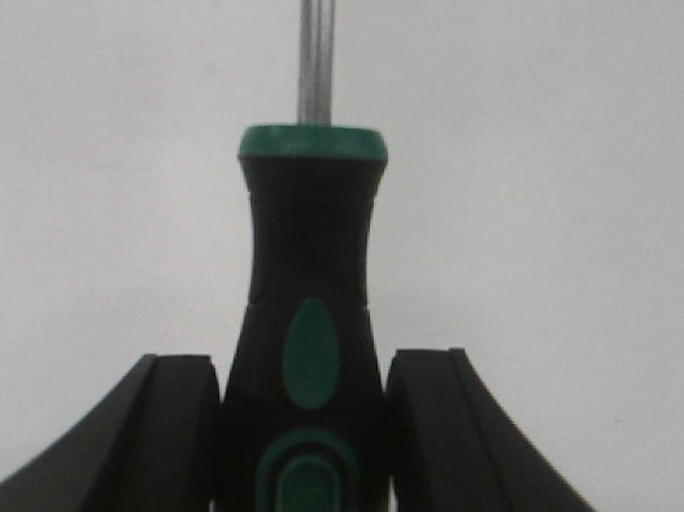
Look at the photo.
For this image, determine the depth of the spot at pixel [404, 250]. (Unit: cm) The camera is 20.7 centimetres from the spot at pixel [404, 250].
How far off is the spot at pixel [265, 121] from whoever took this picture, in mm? It's about 201 millimetres away.
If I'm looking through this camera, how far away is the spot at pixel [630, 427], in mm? Approximately 219 millimetres.
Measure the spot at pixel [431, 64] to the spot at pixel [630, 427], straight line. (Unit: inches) Looks like 5.3 inches.
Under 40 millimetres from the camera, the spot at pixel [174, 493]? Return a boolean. False
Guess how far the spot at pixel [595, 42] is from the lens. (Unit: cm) Roughly 19.8 centimetres.
